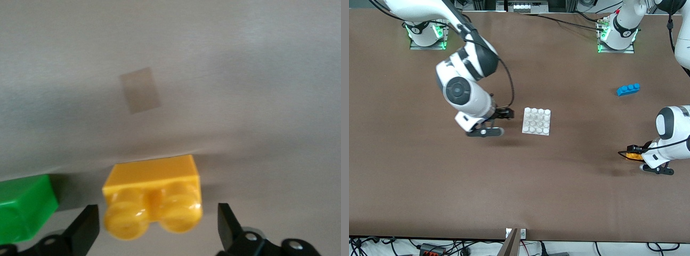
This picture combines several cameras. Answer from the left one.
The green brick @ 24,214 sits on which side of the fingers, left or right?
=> Left.
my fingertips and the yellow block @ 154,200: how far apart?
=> 3.6 centimeters.
